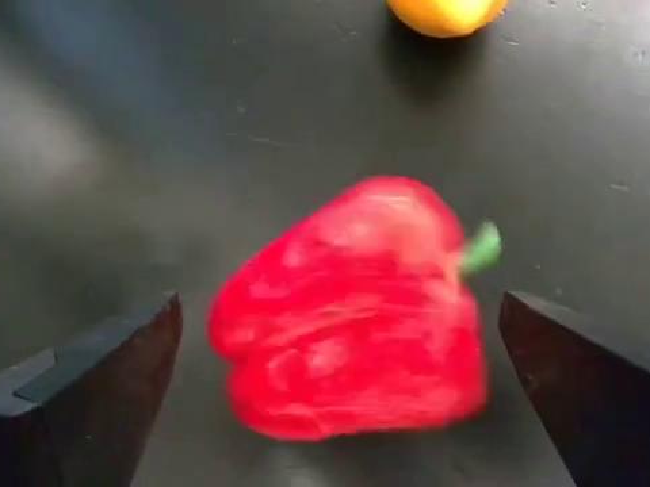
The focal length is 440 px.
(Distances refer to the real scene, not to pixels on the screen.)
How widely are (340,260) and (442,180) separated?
8.7 centimetres

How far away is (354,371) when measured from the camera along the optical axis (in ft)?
0.364

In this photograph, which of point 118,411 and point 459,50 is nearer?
point 118,411

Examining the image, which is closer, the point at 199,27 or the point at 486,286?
the point at 486,286

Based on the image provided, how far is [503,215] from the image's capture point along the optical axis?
0.572 ft

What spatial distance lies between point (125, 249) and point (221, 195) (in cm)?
4.7

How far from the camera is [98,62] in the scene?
0.218 metres

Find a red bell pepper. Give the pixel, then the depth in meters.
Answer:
(354, 318), 0.111 meters

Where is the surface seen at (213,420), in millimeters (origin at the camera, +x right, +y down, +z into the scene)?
(-42, 66, 162)

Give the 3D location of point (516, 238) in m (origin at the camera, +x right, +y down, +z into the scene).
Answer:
(0.074, -0.002, 0.171)

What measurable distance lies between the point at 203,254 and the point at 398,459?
0.352 feet

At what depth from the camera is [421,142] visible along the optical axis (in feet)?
0.613

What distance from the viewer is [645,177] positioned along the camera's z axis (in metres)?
0.174

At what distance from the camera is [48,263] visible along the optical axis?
18.7 centimetres

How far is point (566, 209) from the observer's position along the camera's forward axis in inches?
6.80

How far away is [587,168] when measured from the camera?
177mm

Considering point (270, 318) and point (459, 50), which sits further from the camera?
point (459, 50)

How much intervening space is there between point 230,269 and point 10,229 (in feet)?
0.354
